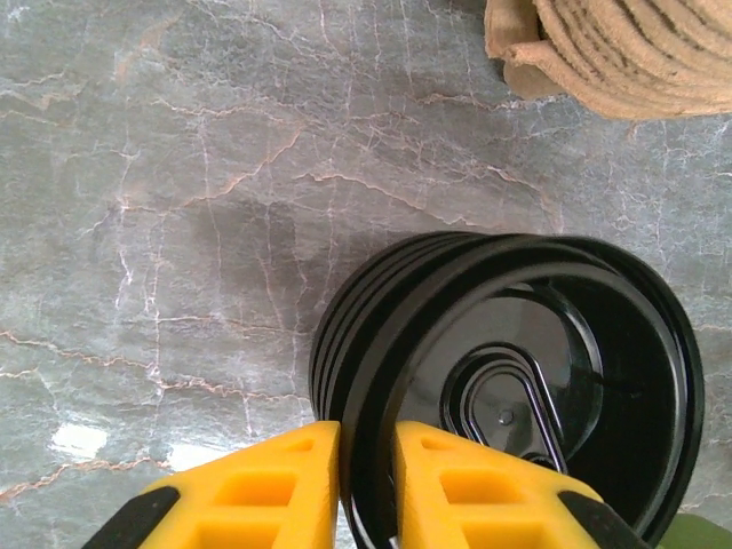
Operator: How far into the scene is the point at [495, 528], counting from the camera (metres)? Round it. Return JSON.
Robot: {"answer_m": 0.06}
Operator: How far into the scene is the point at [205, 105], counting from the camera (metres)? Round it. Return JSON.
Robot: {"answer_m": 0.14}
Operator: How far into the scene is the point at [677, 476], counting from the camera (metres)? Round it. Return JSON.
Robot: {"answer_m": 0.11}
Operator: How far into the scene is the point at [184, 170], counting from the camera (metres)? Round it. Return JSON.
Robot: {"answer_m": 0.14}
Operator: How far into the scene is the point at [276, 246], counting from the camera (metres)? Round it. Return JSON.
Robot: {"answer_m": 0.15}
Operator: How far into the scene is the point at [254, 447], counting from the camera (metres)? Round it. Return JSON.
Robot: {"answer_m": 0.08}
